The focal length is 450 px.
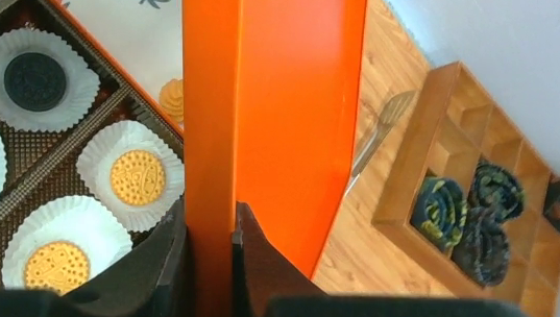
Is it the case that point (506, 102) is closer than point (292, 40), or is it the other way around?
point (292, 40)

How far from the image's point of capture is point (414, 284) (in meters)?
0.60

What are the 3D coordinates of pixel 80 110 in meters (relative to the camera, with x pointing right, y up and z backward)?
(-0.159, 0.039, -0.342)

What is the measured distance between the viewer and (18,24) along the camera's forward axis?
0.33 meters

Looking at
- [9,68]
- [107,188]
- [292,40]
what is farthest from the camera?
[107,188]

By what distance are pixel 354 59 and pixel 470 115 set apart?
359mm

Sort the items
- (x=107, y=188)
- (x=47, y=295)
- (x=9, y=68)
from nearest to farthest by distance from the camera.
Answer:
1. (x=47, y=295)
2. (x=9, y=68)
3. (x=107, y=188)

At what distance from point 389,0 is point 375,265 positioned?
360mm

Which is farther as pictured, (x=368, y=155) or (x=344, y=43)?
(x=368, y=155)

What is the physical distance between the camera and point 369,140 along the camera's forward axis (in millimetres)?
581

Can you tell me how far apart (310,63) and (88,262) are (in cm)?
23.4

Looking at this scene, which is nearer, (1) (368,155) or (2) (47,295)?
(2) (47,295)

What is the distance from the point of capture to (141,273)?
0.09 m

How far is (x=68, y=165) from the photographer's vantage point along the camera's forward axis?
1.108 ft

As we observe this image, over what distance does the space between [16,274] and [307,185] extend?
0.23 m

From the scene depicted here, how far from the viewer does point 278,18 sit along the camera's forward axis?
20.6cm

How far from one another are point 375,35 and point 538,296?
0.45 meters

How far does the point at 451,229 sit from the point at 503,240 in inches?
3.80

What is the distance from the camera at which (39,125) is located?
32.7 cm

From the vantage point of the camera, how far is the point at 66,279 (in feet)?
1.09

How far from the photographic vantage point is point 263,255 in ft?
0.32

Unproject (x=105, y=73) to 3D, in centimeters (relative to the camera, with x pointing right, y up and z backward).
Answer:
(-13.9, 6.8, -34.5)

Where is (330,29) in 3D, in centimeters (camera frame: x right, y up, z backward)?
(3.4, 9.0, -31.6)
